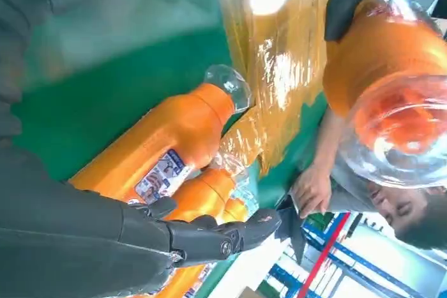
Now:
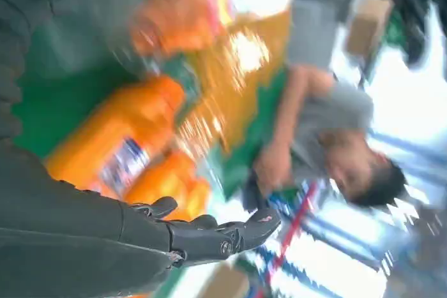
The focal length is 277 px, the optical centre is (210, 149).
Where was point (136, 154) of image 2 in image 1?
[176, 166]
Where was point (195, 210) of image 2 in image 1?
hidden
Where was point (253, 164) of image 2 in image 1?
[291, 186]
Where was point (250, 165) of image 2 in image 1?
[287, 187]
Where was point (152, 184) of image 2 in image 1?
[190, 199]
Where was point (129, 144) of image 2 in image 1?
[170, 155]
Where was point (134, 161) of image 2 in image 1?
[175, 174]
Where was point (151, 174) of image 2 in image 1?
[189, 189]
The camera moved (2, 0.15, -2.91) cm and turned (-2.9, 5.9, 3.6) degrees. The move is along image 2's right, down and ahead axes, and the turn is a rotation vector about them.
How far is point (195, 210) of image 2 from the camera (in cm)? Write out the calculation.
Same point in image 1: hidden, so can't triangulate
Estimated depth: about 46.1 cm
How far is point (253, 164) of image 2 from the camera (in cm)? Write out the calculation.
Same point in image 1: (291, 186)
Lens distortion: small
Corrected for the turn = (291, 186) rotated by (2.9, -5.9, -3.6) degrees = (262, 167)
Shift in x = 262 - 253 = 9 px, too small to triangulate
Estimated depth: about 88.9 cm
